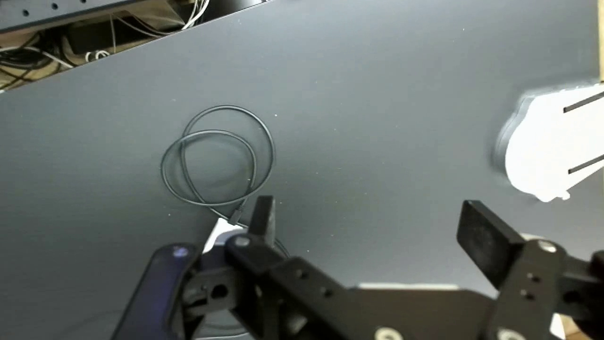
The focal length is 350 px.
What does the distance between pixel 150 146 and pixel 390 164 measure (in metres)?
0.348

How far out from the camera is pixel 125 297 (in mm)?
505

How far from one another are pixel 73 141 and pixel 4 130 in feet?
0.238

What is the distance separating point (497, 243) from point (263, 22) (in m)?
0.405

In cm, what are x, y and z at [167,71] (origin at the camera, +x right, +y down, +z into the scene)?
(-17.2, -12.6, 43.6)

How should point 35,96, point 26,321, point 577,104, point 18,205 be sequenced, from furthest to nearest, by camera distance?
point 577,104 → point 26,321 → point 18,205 → point 35,96

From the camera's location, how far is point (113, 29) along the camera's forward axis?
104.8 cm

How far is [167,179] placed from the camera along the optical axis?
47.4cm

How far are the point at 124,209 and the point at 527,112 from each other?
0.625 m

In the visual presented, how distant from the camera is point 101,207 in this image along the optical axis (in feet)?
1.522

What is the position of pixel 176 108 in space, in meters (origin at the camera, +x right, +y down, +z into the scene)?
(-0.166, -0.082, 0.451)

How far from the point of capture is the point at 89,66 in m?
0.416

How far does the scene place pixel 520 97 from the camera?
0.561m

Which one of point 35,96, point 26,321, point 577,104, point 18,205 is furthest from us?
point 577,104

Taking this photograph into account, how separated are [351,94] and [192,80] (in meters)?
0.218

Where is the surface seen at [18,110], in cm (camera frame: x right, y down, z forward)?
(-34.0, -7.3, 41.3)

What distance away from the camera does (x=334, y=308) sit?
0.079 meters

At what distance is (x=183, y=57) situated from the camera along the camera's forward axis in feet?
1.432

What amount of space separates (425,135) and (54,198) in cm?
52.9

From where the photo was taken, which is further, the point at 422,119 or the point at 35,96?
the point at 422,119

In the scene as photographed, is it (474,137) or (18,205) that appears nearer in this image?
(18,205)

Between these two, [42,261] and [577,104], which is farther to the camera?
[577,104]

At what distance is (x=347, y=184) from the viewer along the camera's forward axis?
1.753ft
